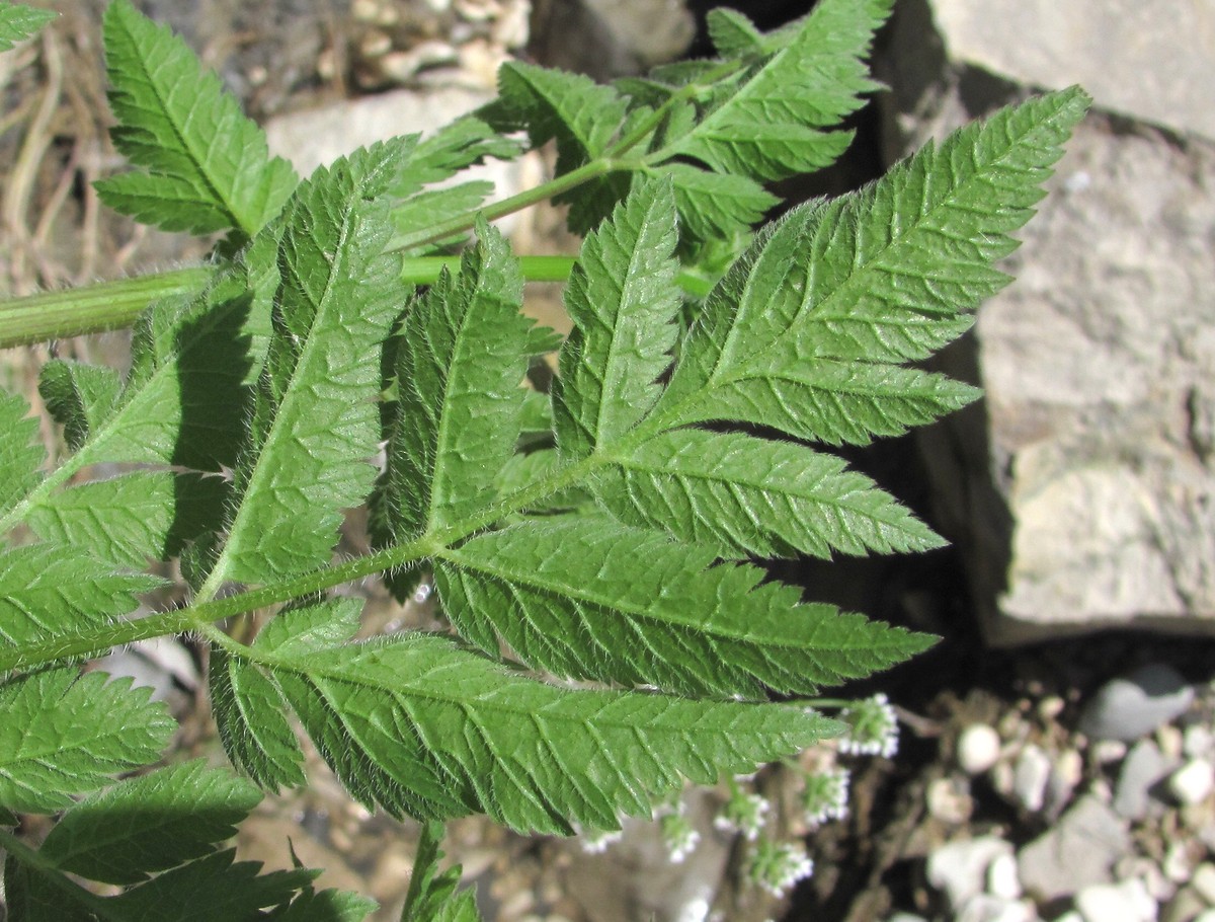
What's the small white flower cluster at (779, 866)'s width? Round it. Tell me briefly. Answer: The breadth of the small white flower cluster at (779, 866) is about 0.01 meters.
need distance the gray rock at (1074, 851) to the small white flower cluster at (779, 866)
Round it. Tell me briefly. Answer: The gray rock at (1074, 851) and the small white flower cluster at (779, 866) are 0.07 meters apart.
